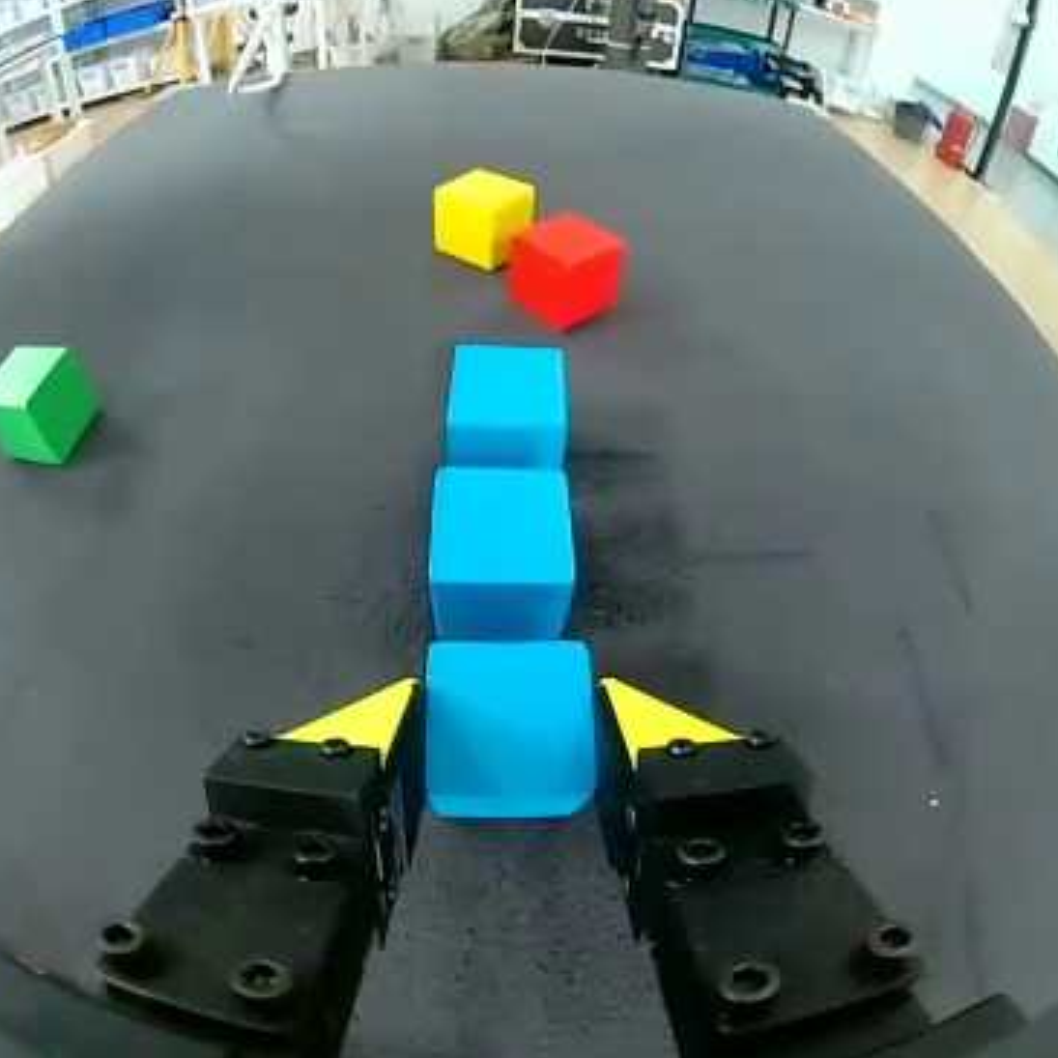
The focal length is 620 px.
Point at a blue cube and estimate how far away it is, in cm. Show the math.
Position in the image: (508, 421)
Edges: (449, 404), (568, 408)
Span in the image = √((568 - 449)² + (408 - 404)²) = 119 px
True span ≈ 3.0 cm
Depth = focal length × true span / span in the image = 620 × 3.0 / 119 = 15.6 cm
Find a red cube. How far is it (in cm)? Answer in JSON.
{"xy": [566, 262], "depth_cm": 20.4}
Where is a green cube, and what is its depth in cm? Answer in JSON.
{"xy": [39, 398], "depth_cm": 15.2}
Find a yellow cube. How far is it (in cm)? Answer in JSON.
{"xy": [485, 210], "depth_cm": 22.7}
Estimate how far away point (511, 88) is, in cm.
43.3
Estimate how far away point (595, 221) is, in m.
0.279
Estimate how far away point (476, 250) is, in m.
0.241
